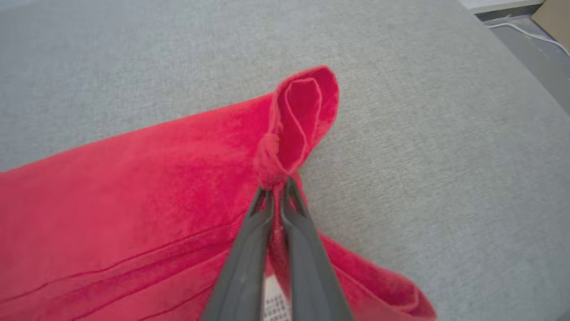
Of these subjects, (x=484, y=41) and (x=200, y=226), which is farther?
(x=484, y=41)

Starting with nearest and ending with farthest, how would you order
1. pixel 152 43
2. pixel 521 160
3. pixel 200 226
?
1. pixel 200 226
2. pixel 521 160
3. pixel 152 43

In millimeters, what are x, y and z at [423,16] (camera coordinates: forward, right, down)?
(196, 128, -131)

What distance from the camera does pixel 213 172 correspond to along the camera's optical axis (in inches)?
5.21

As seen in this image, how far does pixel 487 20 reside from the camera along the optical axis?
2.371 feet

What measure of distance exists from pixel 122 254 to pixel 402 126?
0.614ft

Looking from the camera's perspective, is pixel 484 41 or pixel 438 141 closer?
pixel 438 141

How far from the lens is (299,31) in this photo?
0.182 meters

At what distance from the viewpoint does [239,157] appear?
13.6cm

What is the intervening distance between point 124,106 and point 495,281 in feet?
0.843

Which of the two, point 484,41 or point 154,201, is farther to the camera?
point 484,41

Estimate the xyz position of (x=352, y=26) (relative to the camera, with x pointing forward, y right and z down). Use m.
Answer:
(0.187, 0.059, -0.114)

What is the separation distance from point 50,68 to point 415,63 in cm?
29.6

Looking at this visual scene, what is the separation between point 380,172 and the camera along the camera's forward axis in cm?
13.7

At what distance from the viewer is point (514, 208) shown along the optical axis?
132mm

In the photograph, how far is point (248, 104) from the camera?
0.490ft

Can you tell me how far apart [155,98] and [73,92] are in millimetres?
67

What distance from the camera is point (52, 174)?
0.127 meters

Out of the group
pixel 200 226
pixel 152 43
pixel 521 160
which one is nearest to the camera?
pixel 200 226

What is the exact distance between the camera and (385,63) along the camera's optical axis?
171 millimetres

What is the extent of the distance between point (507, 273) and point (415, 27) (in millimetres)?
196

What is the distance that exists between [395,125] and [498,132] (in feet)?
0.254

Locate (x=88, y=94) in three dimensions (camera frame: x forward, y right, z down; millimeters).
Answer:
(154, -143, -47)
